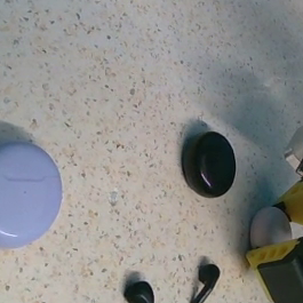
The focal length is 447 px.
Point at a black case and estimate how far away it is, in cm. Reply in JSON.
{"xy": [208, 164], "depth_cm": 32.1}
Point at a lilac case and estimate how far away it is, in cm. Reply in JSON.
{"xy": [8, 193], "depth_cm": 19.9}
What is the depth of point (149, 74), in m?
0.316
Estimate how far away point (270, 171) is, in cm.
42.7
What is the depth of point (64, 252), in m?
0.236
